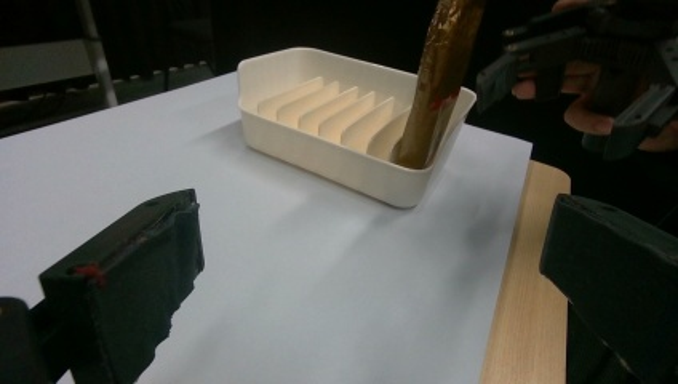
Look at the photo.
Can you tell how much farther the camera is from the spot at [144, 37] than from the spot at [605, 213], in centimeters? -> 210.7
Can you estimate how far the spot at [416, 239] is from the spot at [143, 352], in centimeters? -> 26.4
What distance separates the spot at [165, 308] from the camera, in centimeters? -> 7.4
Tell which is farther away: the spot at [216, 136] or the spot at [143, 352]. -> spot at [216, 136]
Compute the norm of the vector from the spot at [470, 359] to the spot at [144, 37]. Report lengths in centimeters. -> 259.5
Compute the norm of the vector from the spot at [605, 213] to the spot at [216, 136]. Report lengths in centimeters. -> 41.1
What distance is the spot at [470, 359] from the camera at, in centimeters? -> 22.1
